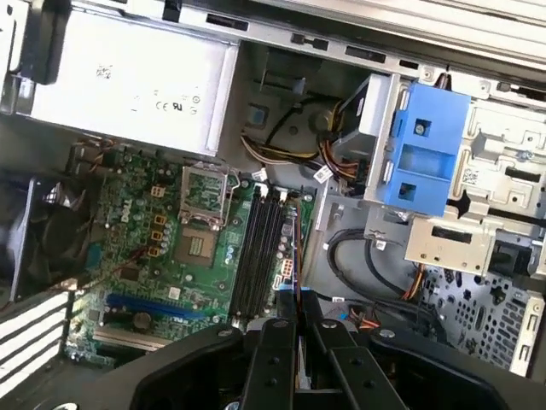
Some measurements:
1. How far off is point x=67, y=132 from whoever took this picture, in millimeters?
288 mm
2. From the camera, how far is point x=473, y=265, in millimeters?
237 mm
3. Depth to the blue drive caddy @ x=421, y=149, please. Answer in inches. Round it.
9 in
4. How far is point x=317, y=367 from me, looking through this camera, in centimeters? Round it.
11 cm
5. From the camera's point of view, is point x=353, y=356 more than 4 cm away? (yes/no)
yes
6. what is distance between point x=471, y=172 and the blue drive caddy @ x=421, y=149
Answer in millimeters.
42 mm
